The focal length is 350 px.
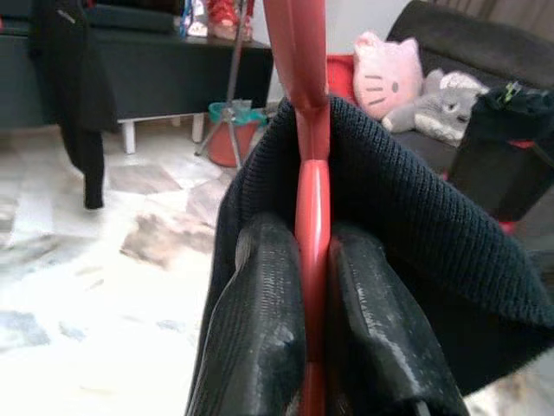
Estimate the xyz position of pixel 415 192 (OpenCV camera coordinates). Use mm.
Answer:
(31, -4, 81)

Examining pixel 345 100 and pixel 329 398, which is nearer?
pixel 329 398

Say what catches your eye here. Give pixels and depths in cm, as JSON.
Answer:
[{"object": "red bar", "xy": [312, 217], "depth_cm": 8.5}]

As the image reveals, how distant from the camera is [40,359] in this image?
793 mm

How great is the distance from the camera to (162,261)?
1078mm

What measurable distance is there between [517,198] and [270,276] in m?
1.025

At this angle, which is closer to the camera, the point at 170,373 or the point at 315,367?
the point at 315,367

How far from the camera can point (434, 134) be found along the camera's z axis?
135.2 centimetres

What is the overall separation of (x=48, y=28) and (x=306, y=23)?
115.0 centimetres

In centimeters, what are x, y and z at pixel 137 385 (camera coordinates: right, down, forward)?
(-32.7, 40.1, 79.4)

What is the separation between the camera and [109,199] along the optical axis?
4.110 feet

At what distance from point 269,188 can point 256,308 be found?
0.048m

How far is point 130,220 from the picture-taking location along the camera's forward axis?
119.0 centimetres

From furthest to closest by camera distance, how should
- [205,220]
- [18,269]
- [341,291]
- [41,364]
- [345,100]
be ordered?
[205,220], [18,269], [41,364], [345,100], [341,291]

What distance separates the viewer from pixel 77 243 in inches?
41.73

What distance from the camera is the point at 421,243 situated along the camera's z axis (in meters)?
0.083

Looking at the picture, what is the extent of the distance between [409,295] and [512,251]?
0.100 feet

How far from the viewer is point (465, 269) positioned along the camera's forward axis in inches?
3.11
